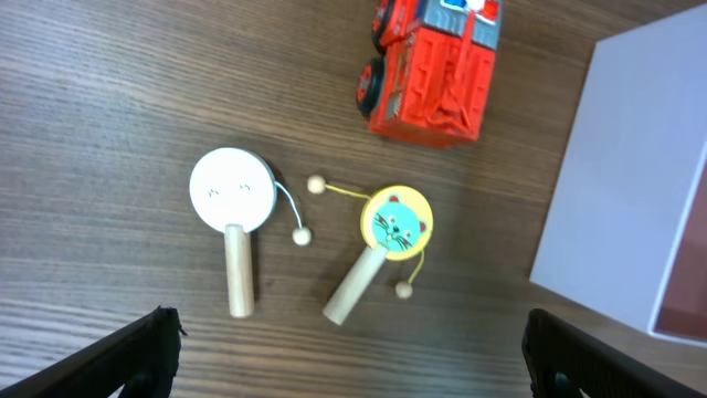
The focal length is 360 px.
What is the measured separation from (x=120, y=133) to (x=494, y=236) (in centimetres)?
25.7

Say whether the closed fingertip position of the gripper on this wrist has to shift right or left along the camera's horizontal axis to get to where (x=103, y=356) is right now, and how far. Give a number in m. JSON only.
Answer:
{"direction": "left", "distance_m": 0.047}

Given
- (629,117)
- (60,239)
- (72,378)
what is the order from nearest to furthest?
(72,378) < (60,239) < (629,117)

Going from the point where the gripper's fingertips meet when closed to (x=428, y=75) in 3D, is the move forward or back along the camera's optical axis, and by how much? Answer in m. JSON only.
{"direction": "forward", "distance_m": 0.078}

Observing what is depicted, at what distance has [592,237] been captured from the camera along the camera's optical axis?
0.237m

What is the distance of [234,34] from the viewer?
0.699ft

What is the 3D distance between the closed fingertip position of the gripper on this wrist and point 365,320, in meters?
0.166

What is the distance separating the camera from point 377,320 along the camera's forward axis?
0.836 ft

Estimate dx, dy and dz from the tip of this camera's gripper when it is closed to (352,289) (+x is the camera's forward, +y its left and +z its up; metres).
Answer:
(0.137, 0.000, -0.024)

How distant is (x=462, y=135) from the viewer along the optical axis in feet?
0.603

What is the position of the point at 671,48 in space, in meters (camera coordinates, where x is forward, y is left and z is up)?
(0.215, -0.192, 0.092)

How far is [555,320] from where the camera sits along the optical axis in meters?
0.083

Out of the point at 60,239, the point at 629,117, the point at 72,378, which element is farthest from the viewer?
the point at 629,117

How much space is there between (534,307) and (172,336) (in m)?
0.278

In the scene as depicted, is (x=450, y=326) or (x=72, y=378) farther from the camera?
(x=450, y=326)

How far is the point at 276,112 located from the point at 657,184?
0.750 ft

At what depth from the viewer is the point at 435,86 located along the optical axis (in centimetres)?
17.6

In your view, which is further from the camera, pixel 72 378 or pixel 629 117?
pixel 629 117

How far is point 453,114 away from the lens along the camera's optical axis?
0.589 feet

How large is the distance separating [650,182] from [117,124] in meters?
0.311

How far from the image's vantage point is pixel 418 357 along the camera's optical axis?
10.48 inches

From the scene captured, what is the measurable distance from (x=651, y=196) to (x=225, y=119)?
25.5cm

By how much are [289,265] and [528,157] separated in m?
0.193

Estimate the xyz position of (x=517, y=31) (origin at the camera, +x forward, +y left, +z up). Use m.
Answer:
(0.257, -0.118, 0.122)

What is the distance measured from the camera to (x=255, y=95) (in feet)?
0.720

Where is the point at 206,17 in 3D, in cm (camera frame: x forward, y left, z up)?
(20.8, 8.7, 10.7)

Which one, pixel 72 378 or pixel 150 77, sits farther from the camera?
pixel 150 77
